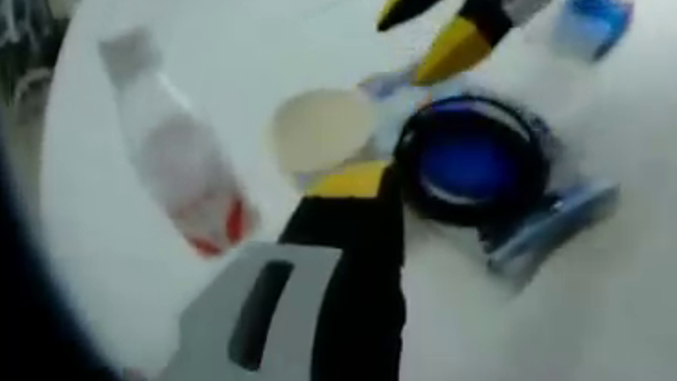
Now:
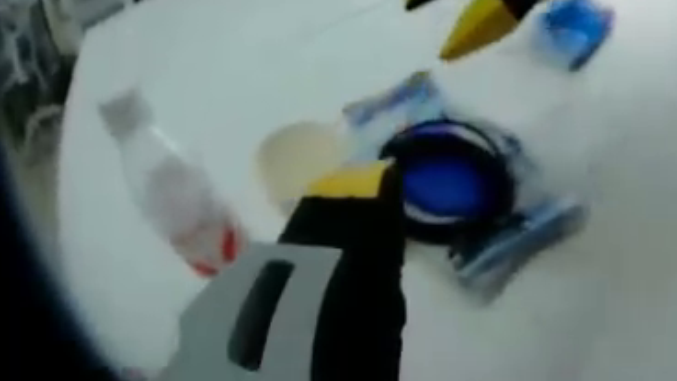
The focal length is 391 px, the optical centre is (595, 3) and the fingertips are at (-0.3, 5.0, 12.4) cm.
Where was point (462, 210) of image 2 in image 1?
[491, 191]
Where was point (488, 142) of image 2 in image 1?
[517, 120]
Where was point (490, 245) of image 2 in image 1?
[521, 228]
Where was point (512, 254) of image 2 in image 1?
[542, 239]
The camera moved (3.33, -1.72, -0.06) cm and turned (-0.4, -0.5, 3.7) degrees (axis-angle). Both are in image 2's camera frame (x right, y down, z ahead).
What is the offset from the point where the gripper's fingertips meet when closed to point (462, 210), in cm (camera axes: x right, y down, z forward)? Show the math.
Same point in image 1: (491, 191)
Lens distortion: too large to triangulate
Estimated depth ≈ 23.7 cm
Right of the camera ≈ -9.4 cm
Down from the camera ≈ 14.7 cm
From the fingertips = (right, down, depth) - fingertips = (-9.4, 14.7, 23.7) - (-0.3, 5.0, 12.4) = (-9.1, 9.7, 11.3) cm
Between the fingers? no
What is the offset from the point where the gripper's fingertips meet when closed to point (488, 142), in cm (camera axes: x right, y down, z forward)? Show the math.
Same point in image 1: (517, 120)
Lens distortion: too large to triangulate
Estimated depth ≈ 28.8 cm
Right of the camera ≈ -8.5 cm
Down from the camera ≈ 11.0 cm
From the fingertips = (right, down, depth) - fingertips = (-8.5, 11.0, 28.8) - (-0.3, 5.0, 12.4) = (-8.2, 6.0, 16.4) cm
Between the fingers? no
